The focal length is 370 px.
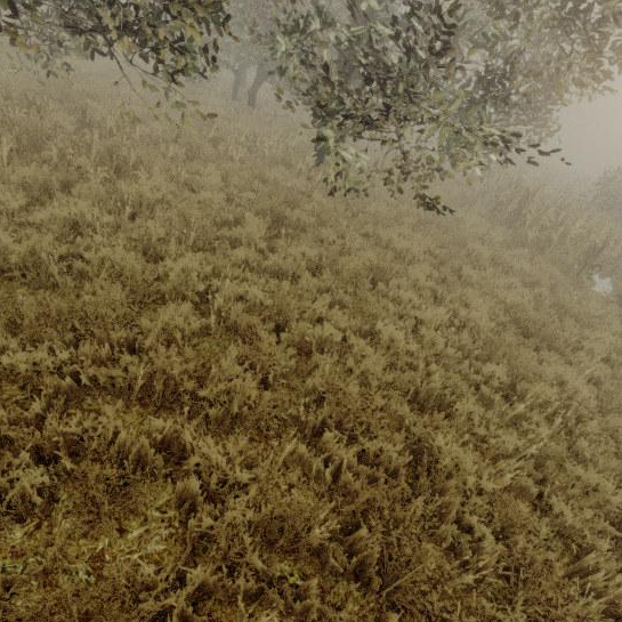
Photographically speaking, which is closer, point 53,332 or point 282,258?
point 53,332

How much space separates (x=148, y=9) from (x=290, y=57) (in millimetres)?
2207

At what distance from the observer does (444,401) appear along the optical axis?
465 cm

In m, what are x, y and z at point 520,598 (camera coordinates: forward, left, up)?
(2.67, -1.62, -2.21)

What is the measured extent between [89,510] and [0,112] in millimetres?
7709

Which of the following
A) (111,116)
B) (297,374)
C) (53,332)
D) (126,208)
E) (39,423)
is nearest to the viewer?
(39,423)

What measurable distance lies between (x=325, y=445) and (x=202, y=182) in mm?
6147

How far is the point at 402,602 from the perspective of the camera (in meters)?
2.82

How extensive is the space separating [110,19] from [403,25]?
747 centimetres

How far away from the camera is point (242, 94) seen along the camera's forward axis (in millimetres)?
17268

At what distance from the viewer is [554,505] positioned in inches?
146

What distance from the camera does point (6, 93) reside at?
8057mm

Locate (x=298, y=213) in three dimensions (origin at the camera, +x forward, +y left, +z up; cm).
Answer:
(741, 23, 194)

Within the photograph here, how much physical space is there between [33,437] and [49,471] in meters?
0.41

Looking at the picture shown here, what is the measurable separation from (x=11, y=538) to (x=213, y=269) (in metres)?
3.83

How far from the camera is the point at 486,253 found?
9078 mm

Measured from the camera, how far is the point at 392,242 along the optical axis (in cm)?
794

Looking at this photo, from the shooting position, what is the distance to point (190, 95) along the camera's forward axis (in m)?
15.7

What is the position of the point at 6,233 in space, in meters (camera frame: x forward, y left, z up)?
(4.61, 3.63, 0.92)

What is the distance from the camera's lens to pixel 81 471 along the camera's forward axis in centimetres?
288

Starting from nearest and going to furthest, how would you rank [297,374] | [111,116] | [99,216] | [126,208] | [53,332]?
[53,332], [297,374], [99,216], [126,208], [111,116]

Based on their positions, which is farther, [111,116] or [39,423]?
[111,116]

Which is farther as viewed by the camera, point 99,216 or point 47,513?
point 99,216
